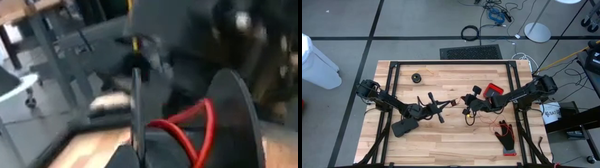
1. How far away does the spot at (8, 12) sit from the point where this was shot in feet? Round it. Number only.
8
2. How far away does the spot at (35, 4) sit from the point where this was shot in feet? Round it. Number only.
8
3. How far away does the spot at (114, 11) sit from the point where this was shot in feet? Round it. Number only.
9
